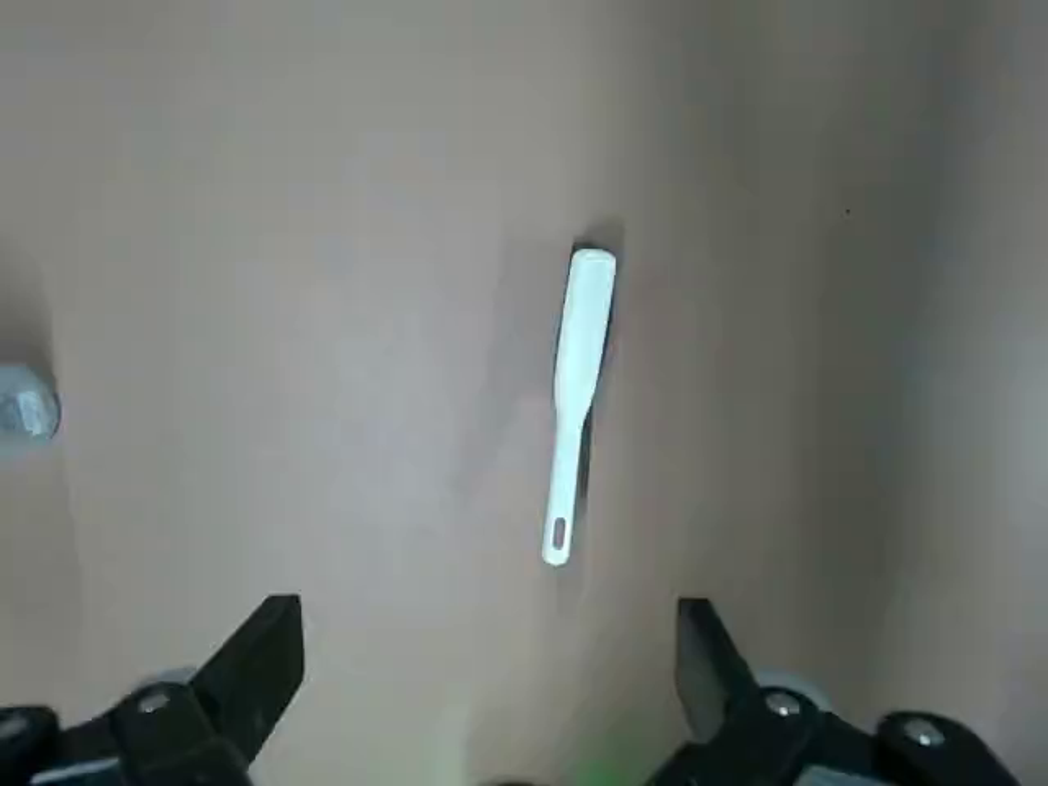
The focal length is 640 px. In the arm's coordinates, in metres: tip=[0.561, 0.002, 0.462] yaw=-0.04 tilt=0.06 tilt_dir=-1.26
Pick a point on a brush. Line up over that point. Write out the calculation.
Brush: pixel (591, 271)
Spot straight below the gripper: (516, 369)
Error right in the picture ≈ 0.064 m
Error up in the picture ≈ 0.091 m
Picture right, in the arm's axes = (cos(yaw), sin(yaw)) = (cos(-0.04), sin(-0.04)) = (0.999, -0.040)
Picture up, in the arm's axes = (-sin(yaw), cos(yaw)) = (0.040, 0.999)
Move = error right × picture right + error up × picture up = 0.064 × (0.999, -0.040) + 0.091 × (0.040, 0.999) = (0.068, 0.088) m
New position = tip + move = (0.561, 0.002) + (0.068, 0.088) = (0.629, 0.090) m
Length of the move = √(0.068² + 0.088²) = 0.111 m
Lined up before moving (within 0.02 m)? 0.111 ≥ 0.02, so no
